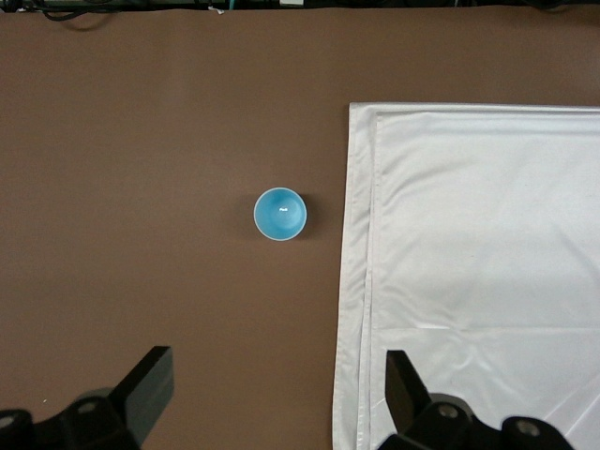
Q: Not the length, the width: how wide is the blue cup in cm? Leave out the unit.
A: 8.1
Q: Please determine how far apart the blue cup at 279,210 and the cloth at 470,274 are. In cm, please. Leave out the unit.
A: 32.8
